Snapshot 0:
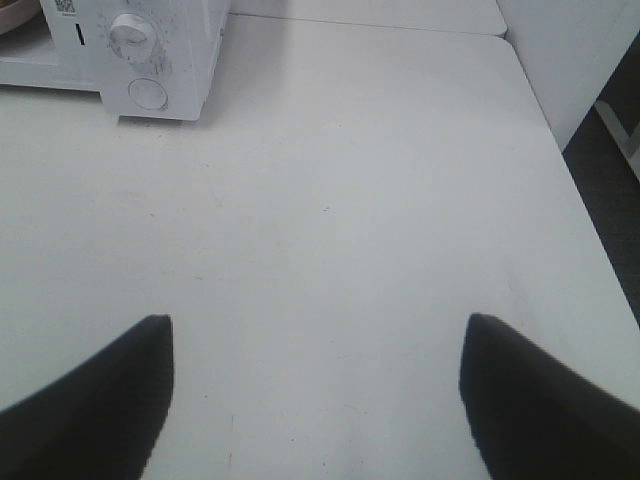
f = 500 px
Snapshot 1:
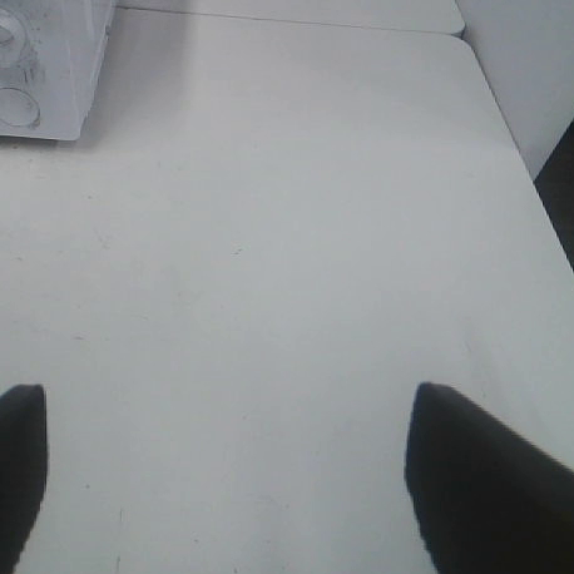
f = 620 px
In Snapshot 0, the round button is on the left.
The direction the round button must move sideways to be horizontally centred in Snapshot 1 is right.
